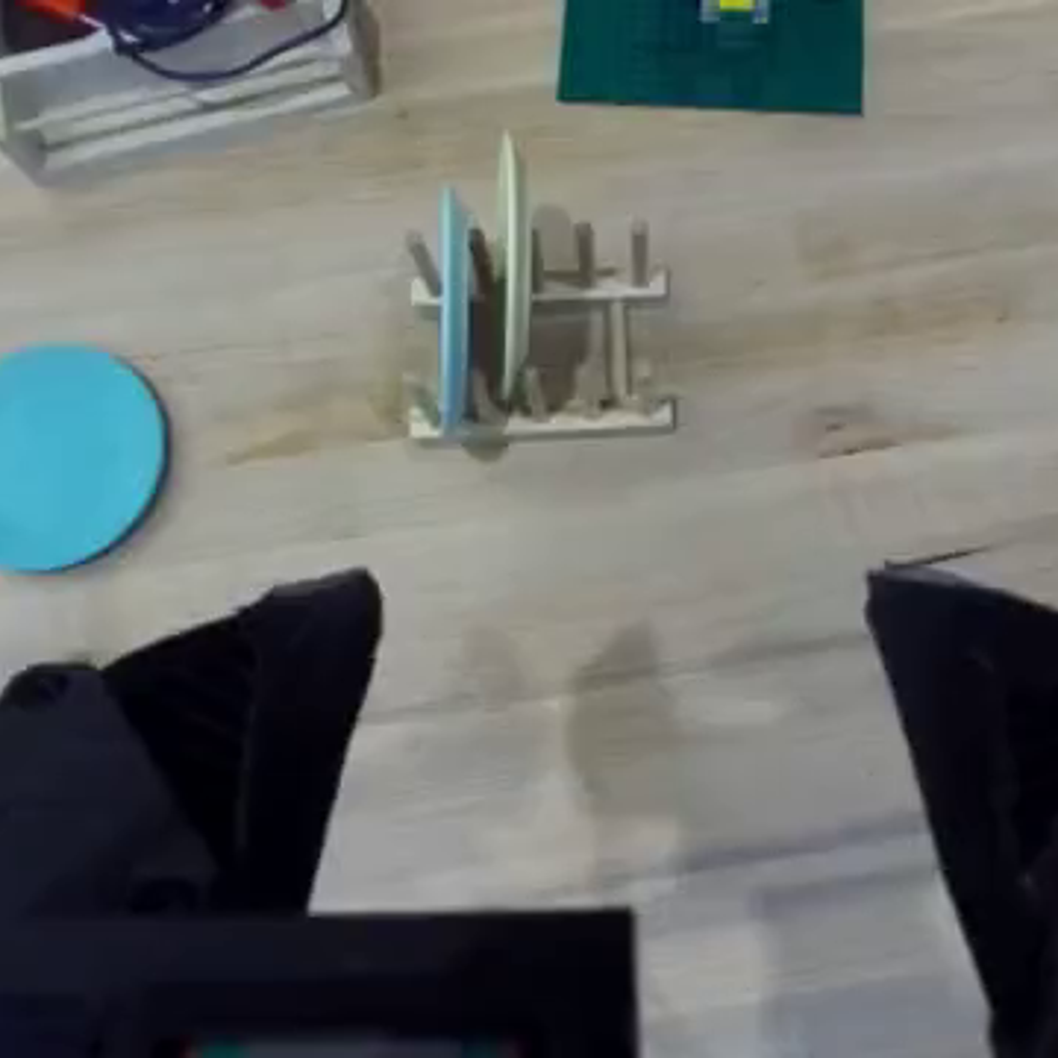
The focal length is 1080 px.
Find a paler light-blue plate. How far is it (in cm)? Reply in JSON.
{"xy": [51, 430], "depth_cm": 53.0}
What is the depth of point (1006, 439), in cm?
52.3
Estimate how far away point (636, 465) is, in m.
0.524
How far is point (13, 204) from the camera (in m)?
0.563
